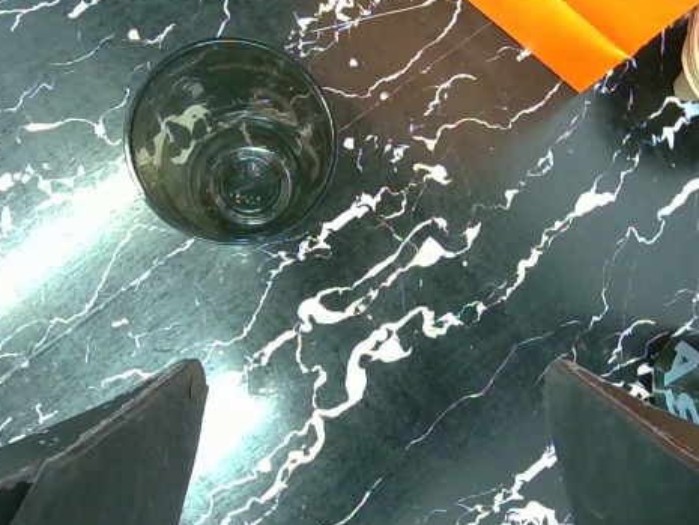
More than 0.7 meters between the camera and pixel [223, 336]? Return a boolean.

False

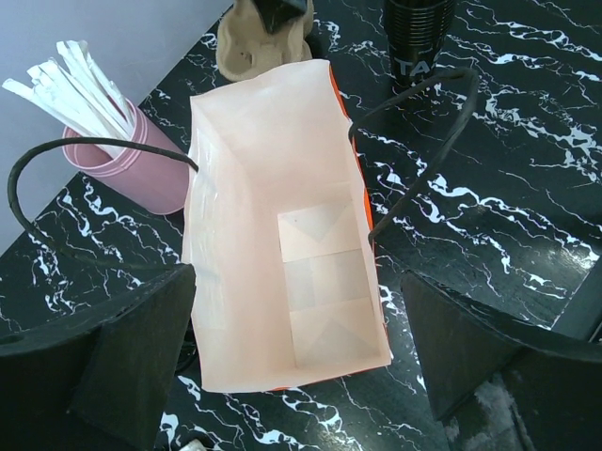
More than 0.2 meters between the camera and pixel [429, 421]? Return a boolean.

True

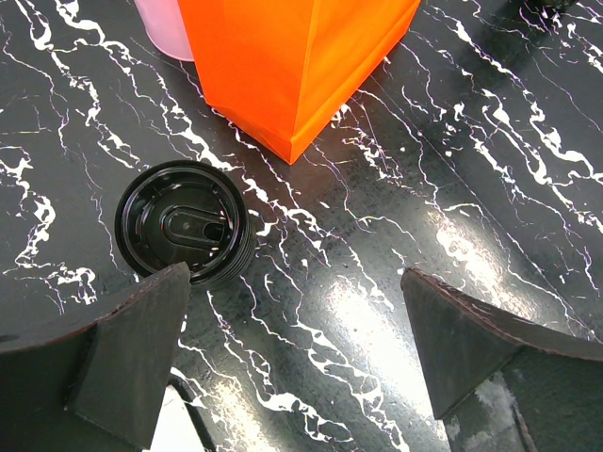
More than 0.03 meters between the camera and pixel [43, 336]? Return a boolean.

True

